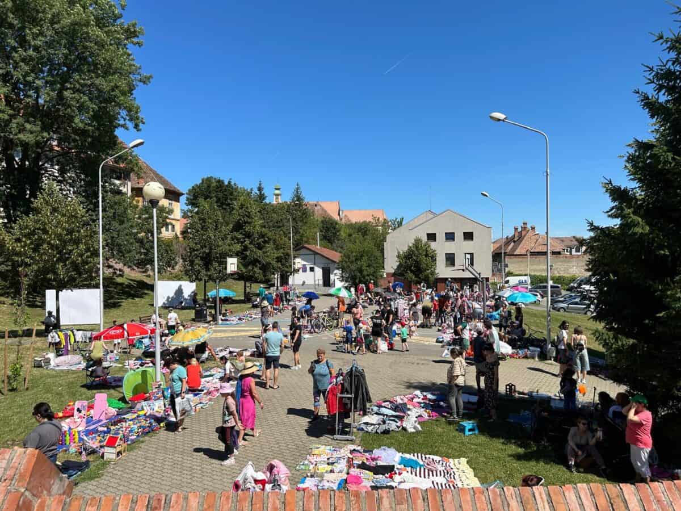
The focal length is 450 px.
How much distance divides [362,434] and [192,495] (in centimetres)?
723

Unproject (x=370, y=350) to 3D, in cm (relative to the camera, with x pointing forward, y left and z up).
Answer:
(1925, -130, -407)

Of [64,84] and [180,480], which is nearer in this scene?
[180,480]

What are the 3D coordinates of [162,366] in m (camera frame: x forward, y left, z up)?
(15.51, 6.16, -3.83)

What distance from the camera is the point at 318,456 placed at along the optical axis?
847 centimetres

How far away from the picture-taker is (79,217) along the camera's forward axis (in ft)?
78.9

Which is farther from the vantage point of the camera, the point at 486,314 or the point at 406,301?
the point at 406,301

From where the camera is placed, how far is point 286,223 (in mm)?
78750

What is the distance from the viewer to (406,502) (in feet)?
9.99

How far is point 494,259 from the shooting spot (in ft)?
247

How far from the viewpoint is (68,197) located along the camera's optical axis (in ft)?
92.5

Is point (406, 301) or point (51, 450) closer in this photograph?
point (51, 450)

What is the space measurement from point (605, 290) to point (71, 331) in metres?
19.8

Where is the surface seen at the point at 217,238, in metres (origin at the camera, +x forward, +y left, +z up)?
(29.97, 8.20, 1.12)

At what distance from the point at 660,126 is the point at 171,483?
11451 mm

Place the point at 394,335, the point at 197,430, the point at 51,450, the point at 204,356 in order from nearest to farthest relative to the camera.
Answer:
the point at 51,450, the point at 197,430, the point at 204,356, the point at 394,335

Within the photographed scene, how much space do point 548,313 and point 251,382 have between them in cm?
1290

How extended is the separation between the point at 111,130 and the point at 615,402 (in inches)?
1235

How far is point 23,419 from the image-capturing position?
10.8 metres

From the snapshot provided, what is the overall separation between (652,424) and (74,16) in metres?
31.4

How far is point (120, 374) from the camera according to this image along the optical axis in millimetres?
15273

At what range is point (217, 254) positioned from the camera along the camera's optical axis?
97.8 feet

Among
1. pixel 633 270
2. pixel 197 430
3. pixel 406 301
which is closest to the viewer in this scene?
pixel 633 270
